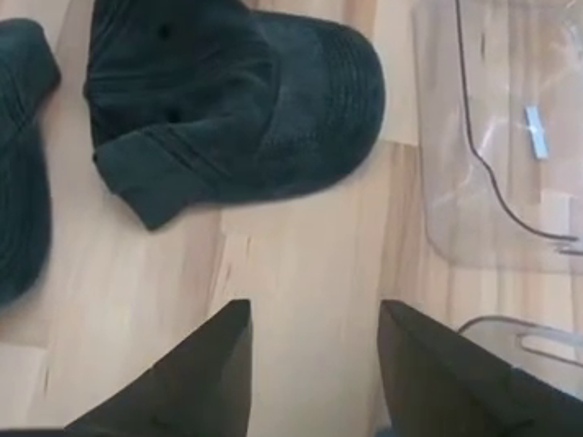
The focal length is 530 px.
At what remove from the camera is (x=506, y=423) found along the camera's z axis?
0.062 meters

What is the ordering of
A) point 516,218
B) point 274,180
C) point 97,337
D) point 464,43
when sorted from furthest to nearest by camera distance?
1. point 464,43
2. point 516,218
3. point 274,180
4. point 97,337

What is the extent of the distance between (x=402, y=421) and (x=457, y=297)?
29.3 cm

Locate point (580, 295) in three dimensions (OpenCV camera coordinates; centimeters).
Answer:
(20.7, 5.5, 38.6)

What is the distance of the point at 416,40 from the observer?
0.430 m

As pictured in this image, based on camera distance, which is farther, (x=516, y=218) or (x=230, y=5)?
(x=516, y=218)

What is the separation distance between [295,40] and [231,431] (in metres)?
0.324

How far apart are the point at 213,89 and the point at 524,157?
0.797 feet

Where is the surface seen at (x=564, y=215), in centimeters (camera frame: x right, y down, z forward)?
(20.3, -0.2, 40.3)

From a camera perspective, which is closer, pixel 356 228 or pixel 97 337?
pixel 97 337

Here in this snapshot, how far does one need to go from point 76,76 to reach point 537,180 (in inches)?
13.70

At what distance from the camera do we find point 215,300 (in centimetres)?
34.0

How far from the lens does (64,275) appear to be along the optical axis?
32.8 centimetres

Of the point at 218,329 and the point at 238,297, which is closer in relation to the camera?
the point at 218,329

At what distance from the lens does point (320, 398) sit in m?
0.332

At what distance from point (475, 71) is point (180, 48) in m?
0.234

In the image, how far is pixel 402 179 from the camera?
38.9cm

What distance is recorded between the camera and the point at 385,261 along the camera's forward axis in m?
0.368

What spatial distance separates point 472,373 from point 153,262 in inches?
11.41

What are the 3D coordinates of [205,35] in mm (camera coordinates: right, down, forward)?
(-56, -118, 345)

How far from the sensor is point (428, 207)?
0.386 meters

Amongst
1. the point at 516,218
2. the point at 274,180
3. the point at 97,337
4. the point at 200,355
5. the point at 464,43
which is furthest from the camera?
the point at 464,43

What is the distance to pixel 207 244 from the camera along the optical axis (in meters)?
0.350
